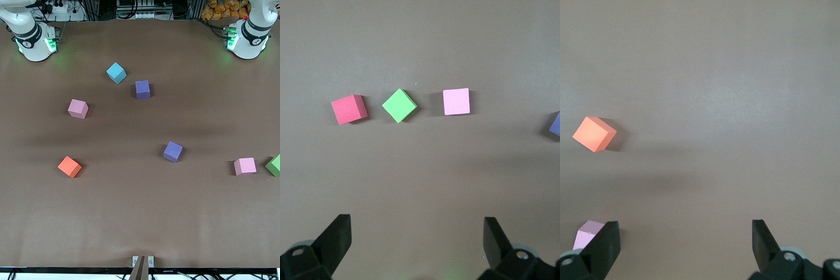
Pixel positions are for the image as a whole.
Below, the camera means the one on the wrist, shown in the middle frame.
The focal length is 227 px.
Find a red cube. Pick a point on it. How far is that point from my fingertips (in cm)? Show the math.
Where the fingertips would meet: at (417, 227), depth ≈ 16.4 cm
Red cube: at (349, 108), depth ≈ 55.8 cm
Forward = object depth - fingertip depth = 55.8 - 16.4 = 39.4 cm
Right of the fingertips ≈ -19.2 cm
Down from the fingertips ≈ -14.6 cm
Straight-line distance = √(forward² + right² + down²) = √(39.4² + (-19.2)² + (-14.6)²) = 46.2 cm
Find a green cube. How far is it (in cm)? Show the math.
Position in the image: (399, 105)
Edges: (390, 114), (409, 96)
Size in pixels = √((409 - 390)² + (114 - 96)²) = 26 px
Physical size ≈ 6.6 cm
Depth = focal length × physical size / size in pixels = 227 × 6.6 / 26 = 57.6 cm
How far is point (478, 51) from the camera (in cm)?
57.8
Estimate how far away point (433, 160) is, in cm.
63.1
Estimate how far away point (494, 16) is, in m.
0.562
